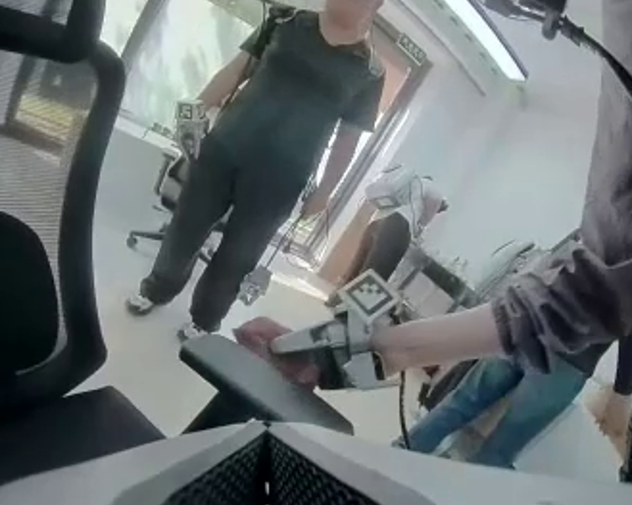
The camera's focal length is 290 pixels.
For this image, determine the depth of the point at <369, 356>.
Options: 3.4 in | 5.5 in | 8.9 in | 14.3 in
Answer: 14.3 in
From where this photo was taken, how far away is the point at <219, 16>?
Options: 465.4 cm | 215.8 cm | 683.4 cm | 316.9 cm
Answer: 215.8 cm
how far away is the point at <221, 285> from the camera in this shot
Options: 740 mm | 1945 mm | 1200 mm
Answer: 1200 mm
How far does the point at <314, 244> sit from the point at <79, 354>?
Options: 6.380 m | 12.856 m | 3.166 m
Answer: 3.166 m
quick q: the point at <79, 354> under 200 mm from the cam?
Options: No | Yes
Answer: No
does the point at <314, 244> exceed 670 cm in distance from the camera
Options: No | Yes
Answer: No
